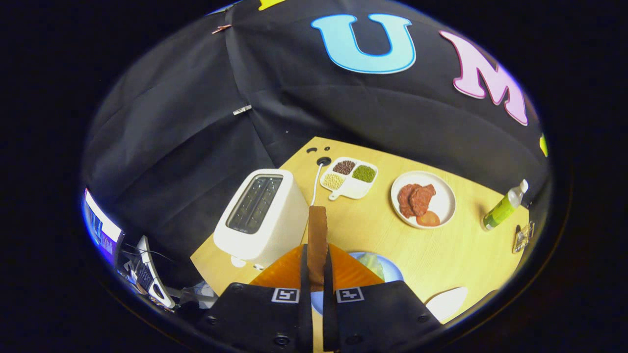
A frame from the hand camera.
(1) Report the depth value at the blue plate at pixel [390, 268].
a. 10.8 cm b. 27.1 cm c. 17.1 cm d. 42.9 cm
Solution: b
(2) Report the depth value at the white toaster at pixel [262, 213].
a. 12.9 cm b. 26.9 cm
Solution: b
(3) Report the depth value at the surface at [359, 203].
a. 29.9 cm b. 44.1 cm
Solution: b
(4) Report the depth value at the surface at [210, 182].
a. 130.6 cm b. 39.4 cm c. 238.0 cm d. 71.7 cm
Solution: d
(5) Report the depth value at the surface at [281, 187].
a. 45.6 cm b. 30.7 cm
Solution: b
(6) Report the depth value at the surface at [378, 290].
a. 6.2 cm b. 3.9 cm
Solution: a
